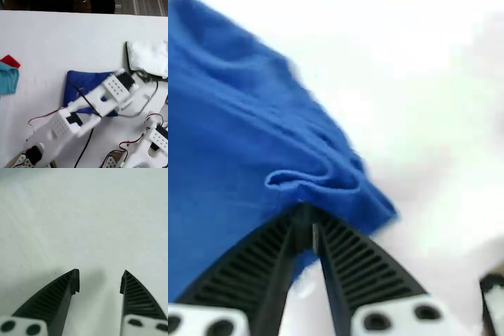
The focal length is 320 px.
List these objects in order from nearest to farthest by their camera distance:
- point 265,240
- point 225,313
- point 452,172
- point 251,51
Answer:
point 225,313 < point 265,240 < point 251,51 < point 452,172

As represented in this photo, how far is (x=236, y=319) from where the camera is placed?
71 millimetres

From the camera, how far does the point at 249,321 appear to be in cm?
7.5

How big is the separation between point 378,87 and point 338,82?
1.7 centimetres

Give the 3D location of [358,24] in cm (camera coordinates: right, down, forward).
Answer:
(0.9, -5.6, 12.5)

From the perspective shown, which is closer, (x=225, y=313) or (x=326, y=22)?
(x=225, y=313)

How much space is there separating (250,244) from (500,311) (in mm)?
145

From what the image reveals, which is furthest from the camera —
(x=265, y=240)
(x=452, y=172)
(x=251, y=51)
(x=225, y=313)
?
(x=452, y=172)

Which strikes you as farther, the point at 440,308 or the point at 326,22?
the point at 326,22

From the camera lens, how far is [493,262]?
184mm

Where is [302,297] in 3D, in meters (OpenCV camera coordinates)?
(-0.021, 0.080, 0.196)

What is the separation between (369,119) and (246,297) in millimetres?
91

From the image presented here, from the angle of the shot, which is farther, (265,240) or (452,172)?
(452,172)

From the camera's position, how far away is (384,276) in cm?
9.0

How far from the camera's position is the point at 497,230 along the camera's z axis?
0.173 meters

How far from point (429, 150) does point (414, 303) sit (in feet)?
0.283

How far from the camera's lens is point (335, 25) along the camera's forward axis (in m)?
0.125

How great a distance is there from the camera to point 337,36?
12.7 cm

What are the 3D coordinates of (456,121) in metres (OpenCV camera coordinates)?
(0.054, -0.021, 0.144)

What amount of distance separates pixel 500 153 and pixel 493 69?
0.040m

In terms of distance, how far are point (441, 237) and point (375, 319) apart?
0.110m

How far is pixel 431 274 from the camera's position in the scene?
18.8cm

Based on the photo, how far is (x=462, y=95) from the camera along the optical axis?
0.453 ft
